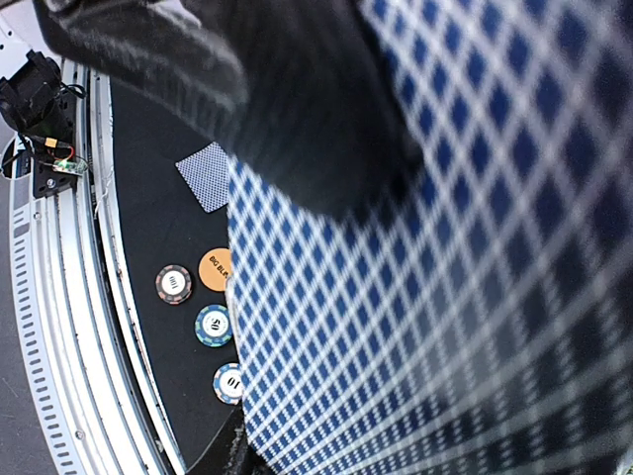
Range to point <51, 81> (centimetres)? Roughly is fine. Use a full sentence.
=> The depth of point <51, 81> is 29 centimeters.
Point <334, 328> is how far from the camera (centimetres)? Roughly is fine. Use a full sentence.
=> The range from the camera to point <334, 328> is 5 centimeters.
If you measured straight from point <180, 214> to point <123, 88> with a ruler, what would you get (centimetres)? Roughly is fine. Use a full sentence.
=> Between point <180, 214> and point <123, 88>, the distance is 25 centimeters.
